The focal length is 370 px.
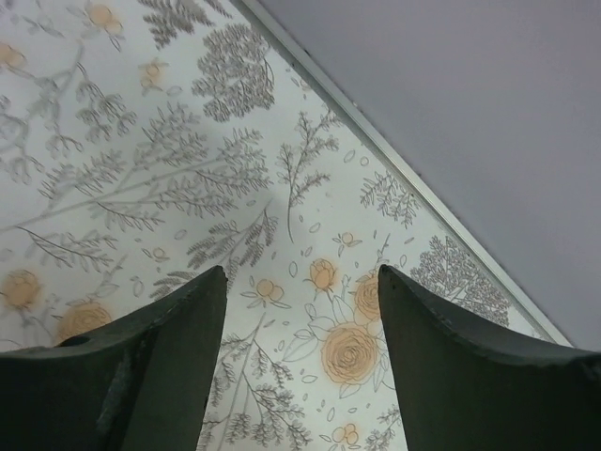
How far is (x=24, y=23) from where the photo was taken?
21.2 cm

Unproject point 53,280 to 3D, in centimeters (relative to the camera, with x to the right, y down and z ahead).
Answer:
(-14.1, 2.9, 20.4)

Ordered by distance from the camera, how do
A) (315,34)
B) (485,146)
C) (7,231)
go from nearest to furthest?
(7,231), (485,146), (315,34)

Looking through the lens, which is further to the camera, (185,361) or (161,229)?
(161,229)

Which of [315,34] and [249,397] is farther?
[315,34]

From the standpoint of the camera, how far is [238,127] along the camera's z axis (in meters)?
0.238

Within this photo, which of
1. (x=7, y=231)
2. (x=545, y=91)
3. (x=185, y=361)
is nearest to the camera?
(x=185, y=361)

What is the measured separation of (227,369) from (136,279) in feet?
0.252

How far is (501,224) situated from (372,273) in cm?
10.8

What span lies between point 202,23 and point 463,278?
25.3cm

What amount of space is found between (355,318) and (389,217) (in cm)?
7.4

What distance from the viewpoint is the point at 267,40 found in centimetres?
25.5

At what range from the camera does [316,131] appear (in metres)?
0.252

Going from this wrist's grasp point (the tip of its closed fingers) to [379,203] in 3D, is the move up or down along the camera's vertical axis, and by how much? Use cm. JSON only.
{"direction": "up", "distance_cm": 3.8}

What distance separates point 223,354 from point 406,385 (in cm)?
14.2

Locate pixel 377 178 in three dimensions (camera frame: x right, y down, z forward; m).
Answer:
(0.052, -0.036, 0.260)

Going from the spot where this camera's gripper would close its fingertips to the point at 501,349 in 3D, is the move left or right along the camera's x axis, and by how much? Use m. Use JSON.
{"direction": "right", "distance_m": 0.039}

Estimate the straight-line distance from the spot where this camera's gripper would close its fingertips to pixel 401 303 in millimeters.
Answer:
47

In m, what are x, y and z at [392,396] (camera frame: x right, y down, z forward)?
(0.060, 0.113, 0.249)

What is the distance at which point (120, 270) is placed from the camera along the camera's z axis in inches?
8.40

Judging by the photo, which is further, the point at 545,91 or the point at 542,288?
the point at 542,288

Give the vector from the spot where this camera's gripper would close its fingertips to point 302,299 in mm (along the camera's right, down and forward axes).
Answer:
(1, 26, 90)

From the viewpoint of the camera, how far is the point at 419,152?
0.264 meters

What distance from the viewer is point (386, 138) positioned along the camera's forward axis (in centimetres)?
26.6

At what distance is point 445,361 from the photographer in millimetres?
79

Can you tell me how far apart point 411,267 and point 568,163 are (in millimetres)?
112

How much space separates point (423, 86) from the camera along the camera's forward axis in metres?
0.230
